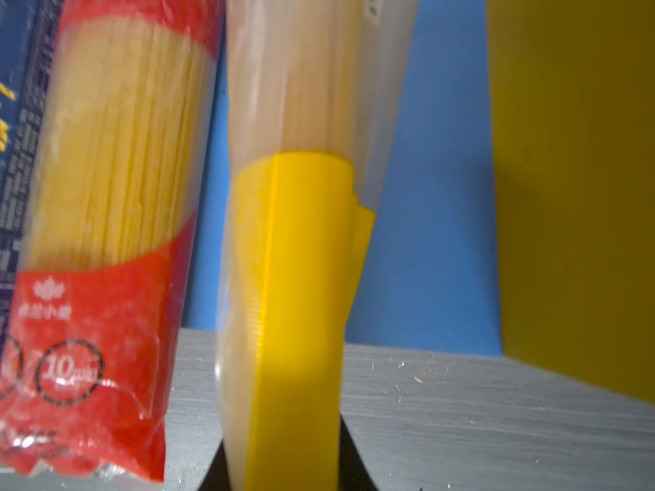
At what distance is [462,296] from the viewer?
136 millimetres

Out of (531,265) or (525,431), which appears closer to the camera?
(531,265)

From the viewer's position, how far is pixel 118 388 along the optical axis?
0.304 ft

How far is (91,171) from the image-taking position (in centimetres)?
10.2

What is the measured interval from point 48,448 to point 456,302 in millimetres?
170

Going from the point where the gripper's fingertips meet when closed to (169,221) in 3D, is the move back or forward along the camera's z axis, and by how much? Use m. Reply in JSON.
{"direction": "forward", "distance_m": 0.022}

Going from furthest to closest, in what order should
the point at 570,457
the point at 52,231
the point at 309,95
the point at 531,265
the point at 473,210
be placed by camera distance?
the point at 570,457 → the point at 473,210 → the point at 531,265 → the point at 52,231 → the point at 309,95

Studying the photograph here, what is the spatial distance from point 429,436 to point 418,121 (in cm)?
24.5

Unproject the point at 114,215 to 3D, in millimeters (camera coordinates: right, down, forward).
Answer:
(-88, -12, 101)

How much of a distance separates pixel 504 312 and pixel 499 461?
201 millimetres

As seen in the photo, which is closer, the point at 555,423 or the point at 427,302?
the point at 427,302

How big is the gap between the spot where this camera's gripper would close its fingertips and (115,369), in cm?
6.5

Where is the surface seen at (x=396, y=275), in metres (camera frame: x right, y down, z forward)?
(0.031, 0.014, 0.137)

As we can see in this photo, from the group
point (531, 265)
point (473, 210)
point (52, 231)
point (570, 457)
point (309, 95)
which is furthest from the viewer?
point (570, 457)

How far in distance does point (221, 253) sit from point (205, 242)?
11 mm

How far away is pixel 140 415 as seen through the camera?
0.318 feet

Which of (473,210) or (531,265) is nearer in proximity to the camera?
(531,265)

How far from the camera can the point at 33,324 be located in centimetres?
8.4

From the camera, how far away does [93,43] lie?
11.2cm

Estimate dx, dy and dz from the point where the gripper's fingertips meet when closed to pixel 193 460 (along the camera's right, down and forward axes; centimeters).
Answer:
(-11.1, 14.0, 14.9)

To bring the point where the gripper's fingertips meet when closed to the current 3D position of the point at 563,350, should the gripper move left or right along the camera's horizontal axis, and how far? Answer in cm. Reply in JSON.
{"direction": "right", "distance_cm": 9.2}

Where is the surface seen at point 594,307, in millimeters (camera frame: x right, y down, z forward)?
(78, 17, 95)

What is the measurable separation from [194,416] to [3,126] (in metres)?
0.25

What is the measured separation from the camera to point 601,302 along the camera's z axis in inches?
3.67

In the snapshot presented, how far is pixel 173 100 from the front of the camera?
0.12m

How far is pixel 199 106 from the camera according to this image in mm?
131

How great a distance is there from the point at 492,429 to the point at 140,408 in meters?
0.28
